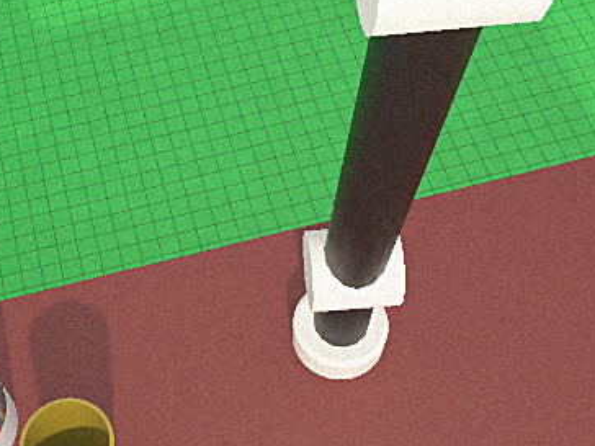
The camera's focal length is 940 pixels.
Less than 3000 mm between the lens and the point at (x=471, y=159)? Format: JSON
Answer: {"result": true}
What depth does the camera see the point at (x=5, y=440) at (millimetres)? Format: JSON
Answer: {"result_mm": 726}
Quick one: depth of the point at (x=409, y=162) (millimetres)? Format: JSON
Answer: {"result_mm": 486}
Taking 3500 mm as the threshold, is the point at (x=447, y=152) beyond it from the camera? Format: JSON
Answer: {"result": false}
